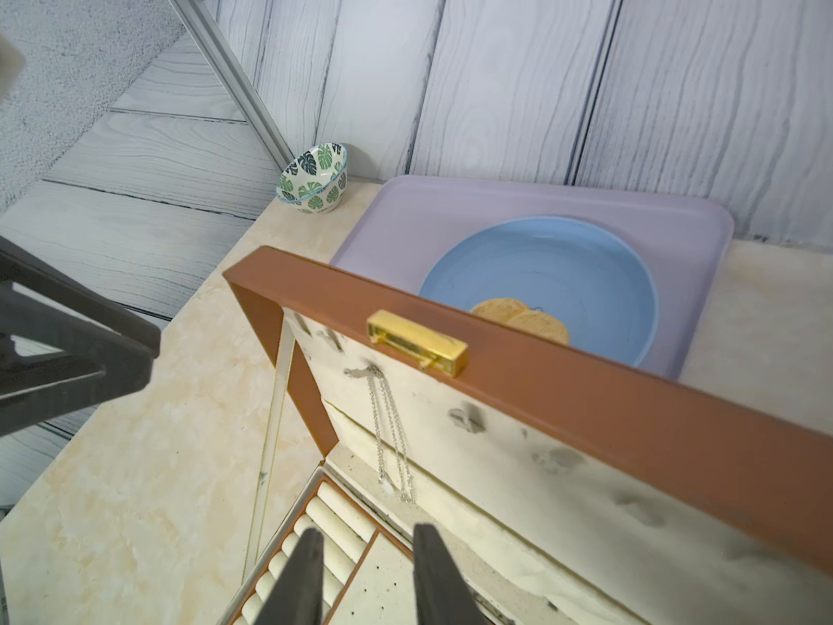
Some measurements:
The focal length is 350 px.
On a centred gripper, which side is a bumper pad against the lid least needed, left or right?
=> left
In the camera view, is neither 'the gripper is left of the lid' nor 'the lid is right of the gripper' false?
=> yes
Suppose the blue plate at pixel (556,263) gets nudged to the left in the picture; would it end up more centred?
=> yes
